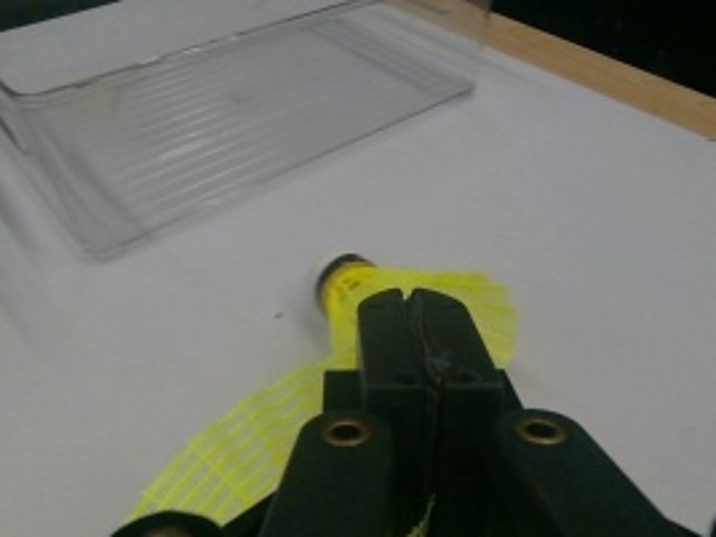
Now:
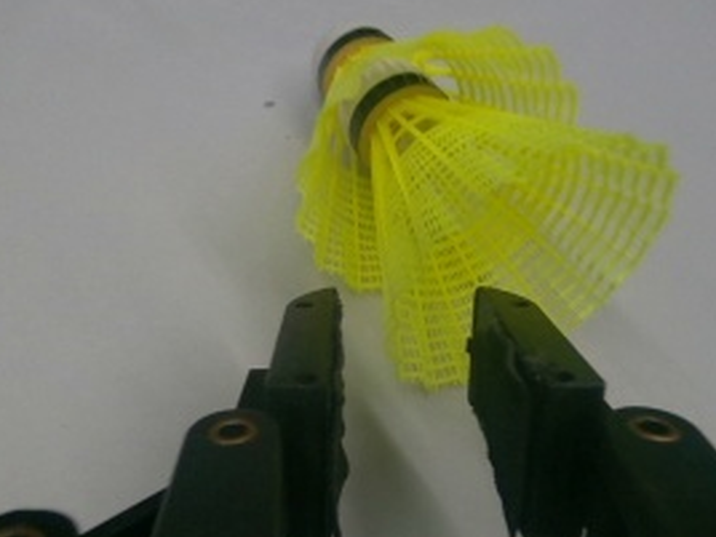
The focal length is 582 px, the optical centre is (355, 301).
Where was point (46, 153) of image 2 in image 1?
[129, 397]
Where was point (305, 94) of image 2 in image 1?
[304, 301]
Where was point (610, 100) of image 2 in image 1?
[536, 243]
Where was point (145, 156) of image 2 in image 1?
[199, 381]
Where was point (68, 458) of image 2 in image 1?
out of view
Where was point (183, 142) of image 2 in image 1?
[223, 364]
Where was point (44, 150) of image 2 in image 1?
[127, 395]
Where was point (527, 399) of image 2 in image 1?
on the gripper
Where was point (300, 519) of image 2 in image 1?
on the gripper
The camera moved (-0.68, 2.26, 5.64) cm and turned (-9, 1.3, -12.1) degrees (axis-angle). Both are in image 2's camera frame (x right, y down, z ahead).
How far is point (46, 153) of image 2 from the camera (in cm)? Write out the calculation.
In image 1: (129, 397)
Lens distortion: small
With the camera's turn undone = (129, 397) rotated by (9, -1.3, 12.1) degrees = (110, 255)
Parallax in y = 255 - 153 = 102 px
Pixels from centre = 255 - 301 = -46 px
Depth = (focal length · move down - pixels from centre · move ahead) / parallax = (582 · 2.26 - (-46) · 5.64) / 102 = (1315.32 - (-259.44)) / 102 = 1574.76 / 102 = 15.4 cm
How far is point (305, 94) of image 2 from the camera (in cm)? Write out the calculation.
In image 1: (304, 301)
Lens distortion: small
With the camera's turn undone = (304, 301) rotated by (9, -1.3, 12.1) degrees = (301, 197)
Parallax in y = 197 - 94 = 103 px
Pixels from centre = 197 - 301 = -104 px
Depth = (focal length · move down - pixels from centre · move ahead) / parallax = (582 · 2.26 - (-104) · 5.64) / 103 = (1315.32 - (-586.56)) / 103 = 1901.88 / 103 = 18.5 cm
